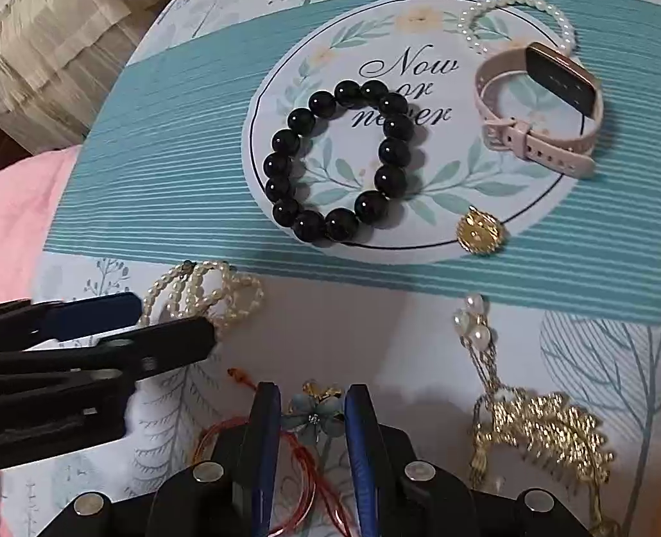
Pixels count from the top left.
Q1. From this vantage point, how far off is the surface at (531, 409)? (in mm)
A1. roughly 125 millimeters

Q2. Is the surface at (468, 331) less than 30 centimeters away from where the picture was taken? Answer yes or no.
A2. yes

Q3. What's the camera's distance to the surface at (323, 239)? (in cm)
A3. roughly 18.5 centimeters

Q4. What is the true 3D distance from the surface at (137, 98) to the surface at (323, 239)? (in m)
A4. roughly 0.275 meters

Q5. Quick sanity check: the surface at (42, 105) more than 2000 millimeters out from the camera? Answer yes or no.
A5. no

